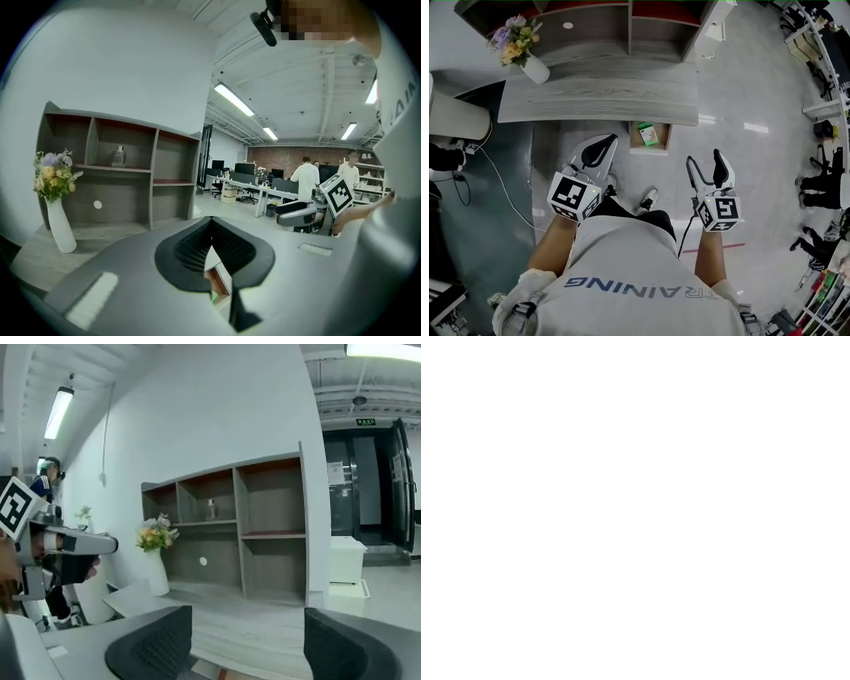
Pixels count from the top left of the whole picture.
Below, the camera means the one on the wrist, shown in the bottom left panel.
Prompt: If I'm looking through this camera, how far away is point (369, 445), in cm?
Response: 203.4

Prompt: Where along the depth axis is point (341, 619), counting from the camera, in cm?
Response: 4.5

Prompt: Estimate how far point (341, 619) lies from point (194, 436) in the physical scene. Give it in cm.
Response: 96.4

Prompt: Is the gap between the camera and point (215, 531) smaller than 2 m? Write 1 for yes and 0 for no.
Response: 1

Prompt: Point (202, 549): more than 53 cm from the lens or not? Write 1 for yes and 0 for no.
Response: 1

